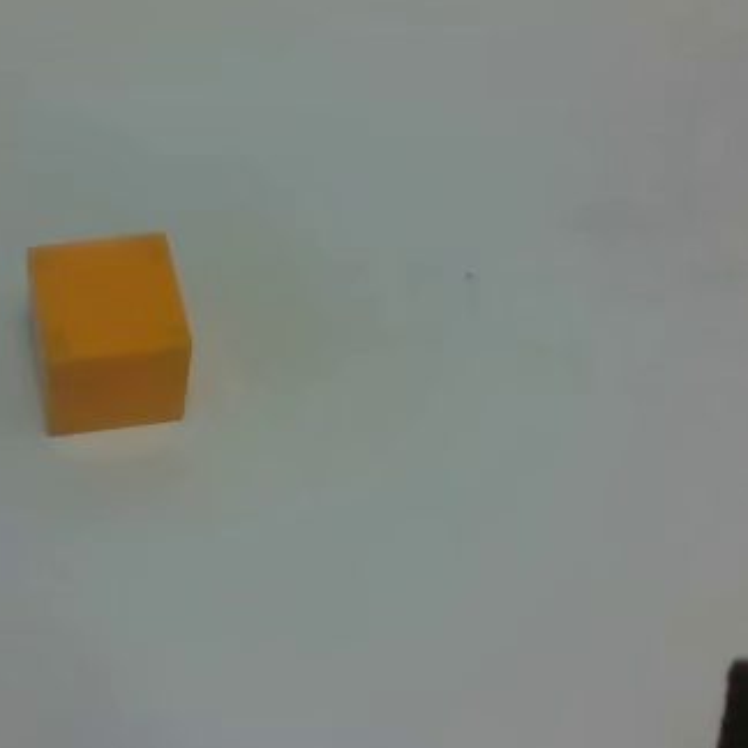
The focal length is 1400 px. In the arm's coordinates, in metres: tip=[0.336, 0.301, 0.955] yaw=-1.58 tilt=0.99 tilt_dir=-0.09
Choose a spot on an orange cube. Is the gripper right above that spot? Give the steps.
Orange cube: pixel (111, 333)
Spot straight below the gripper: below the picture
Gap right in the picture ≈ -0.012 m
Gap up in the picture ≈ 0.168 m
Picture right, in the arm's axes = (cos(yaw), sin(yaw)) = (cos(-1.58), sin(-1.58)) = (-0.009, -1.000)
Picture up, in the arm's axes = (-sin(yaw), cos(yaw)) = (1.000, -0.009)
Move = gap right × picture right + gap up × picture up = -0.012 × (-0.009, -1.000) + 0.168 × (1.000, -0.009) = (0.168, 0.010) m
Goal = tip + move = (0.336, 0.301) + (0.168, 0.010) = (0.504, 0.311) m
Distance to move = √(0.168² + 0.010²) = 0.168 m
Lined up (within 0.02 m)? 0.168 ≥ 0.02, so no
